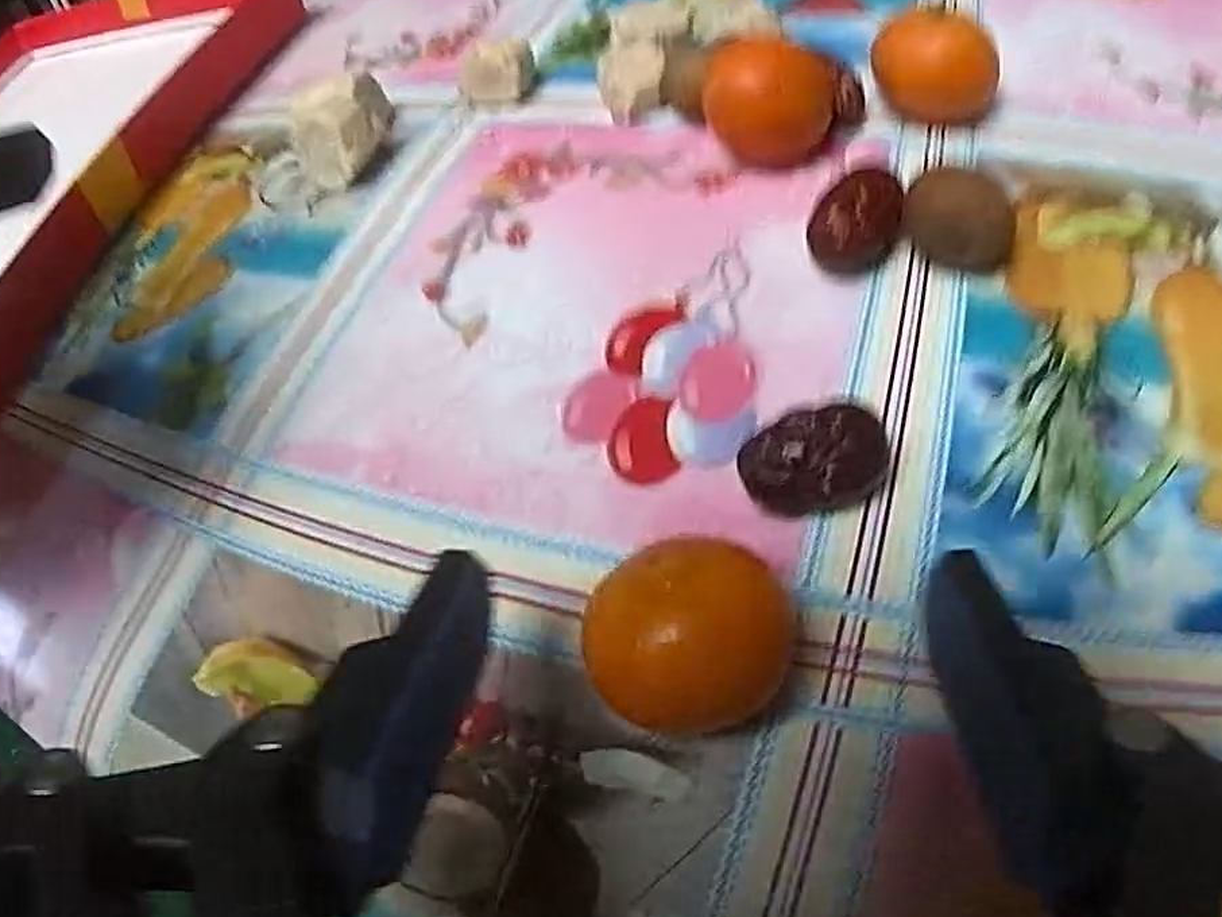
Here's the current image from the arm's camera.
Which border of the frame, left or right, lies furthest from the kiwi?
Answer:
left
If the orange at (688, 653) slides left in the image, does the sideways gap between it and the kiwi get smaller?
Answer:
no
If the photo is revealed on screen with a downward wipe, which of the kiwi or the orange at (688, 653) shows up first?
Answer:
the kiwi
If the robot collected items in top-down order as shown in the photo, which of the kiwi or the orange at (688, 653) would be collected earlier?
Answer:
the kiwi
